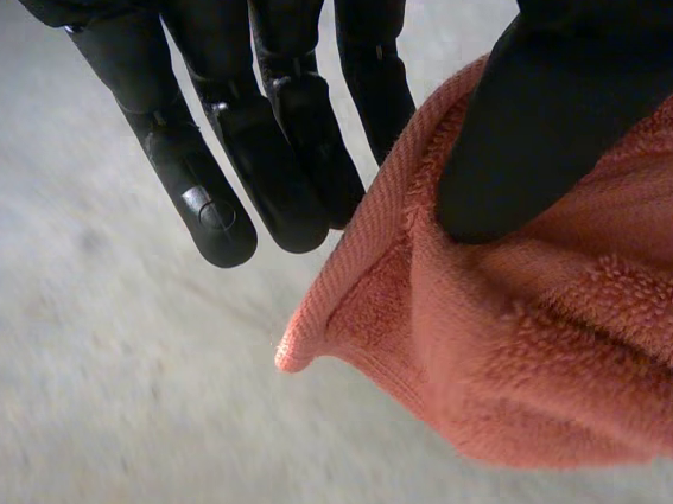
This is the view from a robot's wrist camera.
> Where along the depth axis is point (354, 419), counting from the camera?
Around 67.4 centimetres
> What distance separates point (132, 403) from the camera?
Around 69.8 centimetres
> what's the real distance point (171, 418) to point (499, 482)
Around 47.4 centimetres
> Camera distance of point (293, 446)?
Around 66.2 centimetres
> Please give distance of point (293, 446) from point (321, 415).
Around 5.7 centimetres
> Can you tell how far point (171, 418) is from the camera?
Around 68.6 centimetres
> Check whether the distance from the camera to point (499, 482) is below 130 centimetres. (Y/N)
Y
